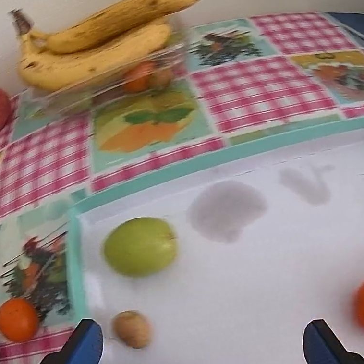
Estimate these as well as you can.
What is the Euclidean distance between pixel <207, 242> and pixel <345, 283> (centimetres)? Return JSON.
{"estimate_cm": 10.3}
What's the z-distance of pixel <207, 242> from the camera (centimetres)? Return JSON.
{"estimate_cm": 20.7}
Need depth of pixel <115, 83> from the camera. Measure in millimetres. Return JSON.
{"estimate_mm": 291}
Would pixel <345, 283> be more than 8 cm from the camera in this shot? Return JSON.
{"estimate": true}
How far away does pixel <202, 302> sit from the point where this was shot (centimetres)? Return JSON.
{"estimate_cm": 18.3}
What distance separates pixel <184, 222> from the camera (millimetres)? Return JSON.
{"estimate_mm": 219}
